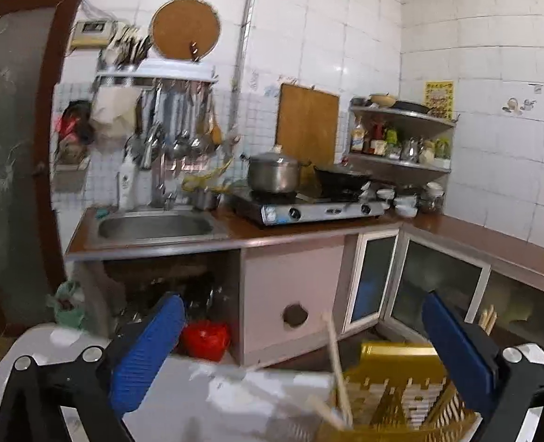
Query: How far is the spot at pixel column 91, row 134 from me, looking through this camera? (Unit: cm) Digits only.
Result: 106.5
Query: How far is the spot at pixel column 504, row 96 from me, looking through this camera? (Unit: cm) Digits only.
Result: 124.3
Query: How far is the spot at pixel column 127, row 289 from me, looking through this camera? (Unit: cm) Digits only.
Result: 140.7
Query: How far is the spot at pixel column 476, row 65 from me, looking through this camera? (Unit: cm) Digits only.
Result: 137.3
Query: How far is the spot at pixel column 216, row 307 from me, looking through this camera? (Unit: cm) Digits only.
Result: 132.0
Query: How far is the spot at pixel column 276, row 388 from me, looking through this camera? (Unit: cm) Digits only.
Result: 37.9
